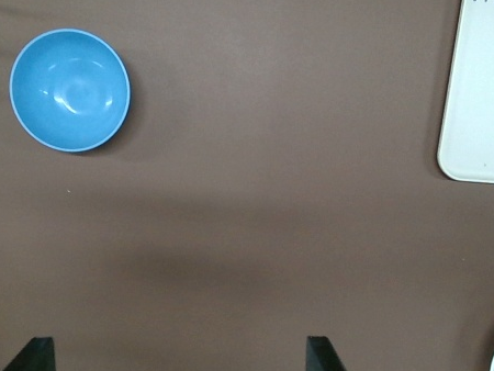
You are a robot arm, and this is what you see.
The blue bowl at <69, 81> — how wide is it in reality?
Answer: 13.4 cm.
